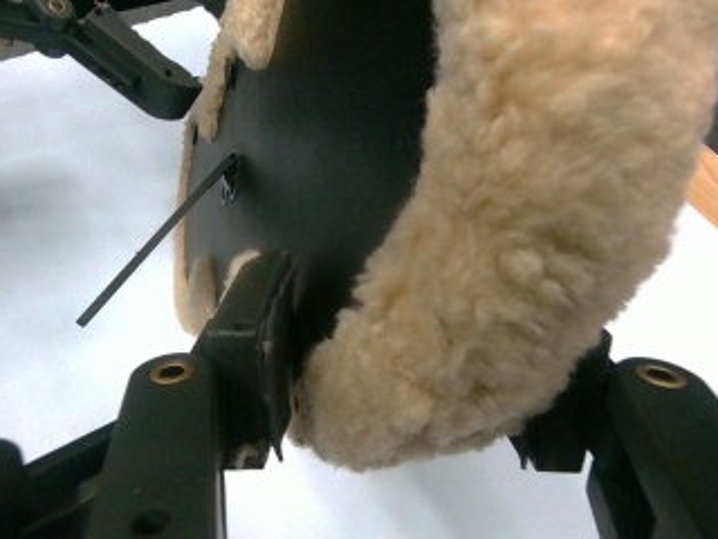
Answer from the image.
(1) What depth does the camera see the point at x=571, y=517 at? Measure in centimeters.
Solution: 25.7 cm
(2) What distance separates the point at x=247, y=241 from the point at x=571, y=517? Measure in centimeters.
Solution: 22.4 cm
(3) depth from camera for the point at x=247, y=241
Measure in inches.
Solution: 6.3 in
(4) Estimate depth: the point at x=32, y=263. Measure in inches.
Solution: 11.5 in
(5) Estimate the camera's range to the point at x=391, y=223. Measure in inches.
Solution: 2.9 in
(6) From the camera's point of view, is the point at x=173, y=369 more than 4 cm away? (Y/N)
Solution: Y
